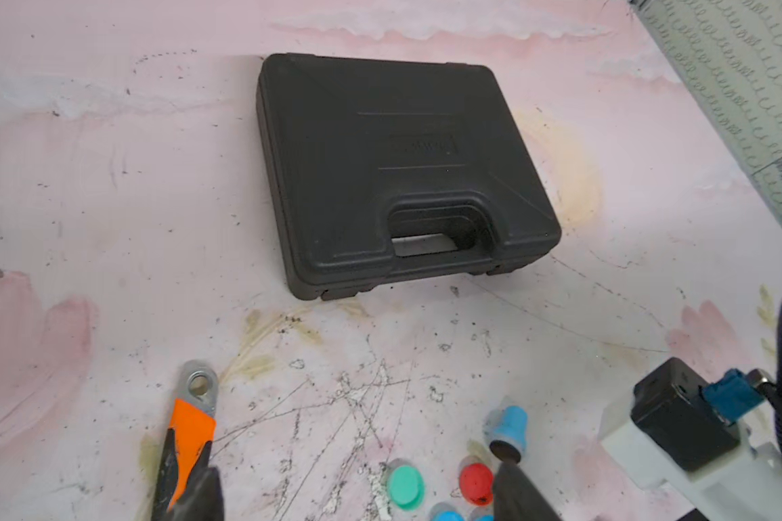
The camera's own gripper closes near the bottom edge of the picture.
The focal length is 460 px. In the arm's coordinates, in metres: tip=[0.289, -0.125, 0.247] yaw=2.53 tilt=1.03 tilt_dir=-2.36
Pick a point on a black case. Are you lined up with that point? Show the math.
Black case: at (393, 141)
Spot straight below the gripper: (252, 513)
Error right in the picture ≈ 0.076 m
Error up in the picture ≈ 0.242 m
Picture right, in the arm's axes = (cos(yaw), sin(yaw)) = (cos(2.53), sin(2.53)) = (-0.819, 0.574)
Picture up, in the arm's axes = (-sin(yaw), cos(yaw)) = (-0.574, -0.819)
Move = error right × picture right + error up × picture up = 0.076 × (-0.819, 0.574) + 0.242 × (-0.574, -0.819) = (-0.201, -0.155) m
New position = tip + move = (0.289, -0.125) + (-0.201, -0.155) = (0.088, -0.280) m
Distance to move = √((-0.201)² + (-0.155)²) = 0.254 m
Lined up (within 0.02 m)? 0.254 ≥ 0.02, so no
